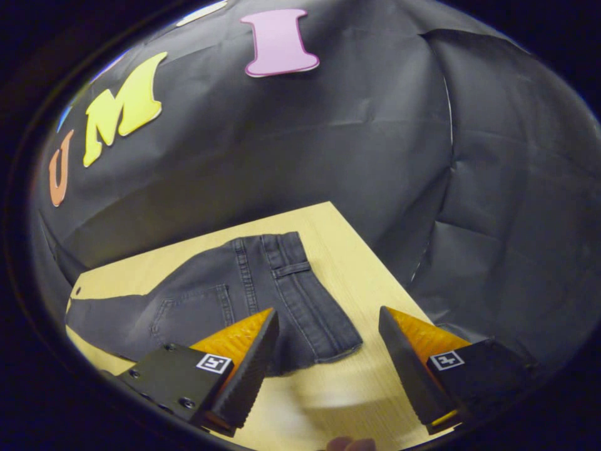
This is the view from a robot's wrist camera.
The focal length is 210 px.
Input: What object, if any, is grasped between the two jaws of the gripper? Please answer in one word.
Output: Nothing
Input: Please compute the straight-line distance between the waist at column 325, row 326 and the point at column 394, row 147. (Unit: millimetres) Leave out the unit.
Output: 504
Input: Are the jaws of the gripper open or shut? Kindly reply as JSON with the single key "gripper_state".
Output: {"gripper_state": "open"}
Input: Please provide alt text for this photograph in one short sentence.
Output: A pair of dark jeans lies on a light wooden surface before a two-jawed gripper, with colourful letters on a black backdrop behind.
